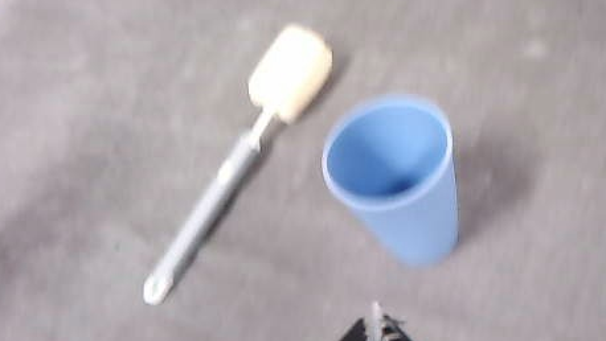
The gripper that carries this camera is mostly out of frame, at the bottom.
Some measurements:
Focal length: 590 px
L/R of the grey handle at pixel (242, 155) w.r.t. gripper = left
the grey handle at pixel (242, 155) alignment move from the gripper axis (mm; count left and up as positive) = (115, -64)
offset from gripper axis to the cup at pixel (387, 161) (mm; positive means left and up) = (-9, -43)
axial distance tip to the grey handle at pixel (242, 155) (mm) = 389
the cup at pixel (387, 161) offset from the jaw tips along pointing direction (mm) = 293
